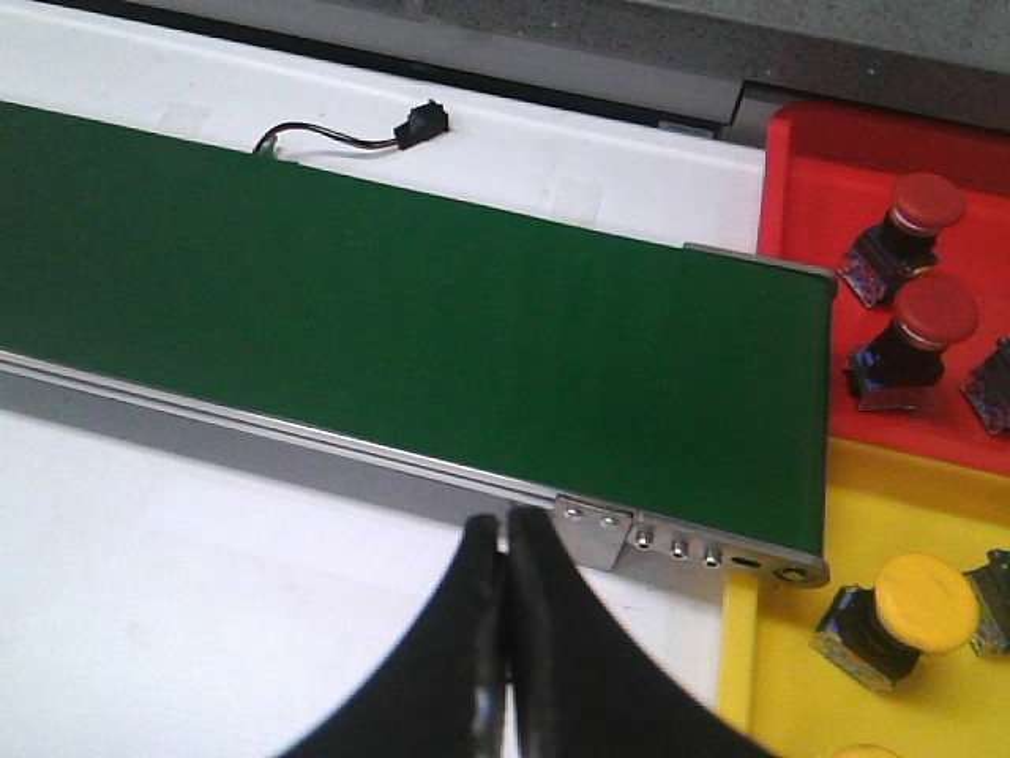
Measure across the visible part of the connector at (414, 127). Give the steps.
Actual span ≈ 3.9 cm
Edges: (395, 137), (445, 112)
Span in the image = √((445 - 395)² + (137 - 112)²) = 56 px
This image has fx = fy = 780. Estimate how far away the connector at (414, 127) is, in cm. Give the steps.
Distance = focal length · actual span / span in the image = 780 · 3.9 / 56 = 54.3 cm
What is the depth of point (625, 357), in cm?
36.3
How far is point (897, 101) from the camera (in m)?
0.480
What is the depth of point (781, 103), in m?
0.521
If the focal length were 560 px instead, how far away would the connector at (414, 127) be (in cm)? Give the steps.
Distance = focal length · actual span / span in the image = 560 · 3.9 / 56 = 39.0 cm
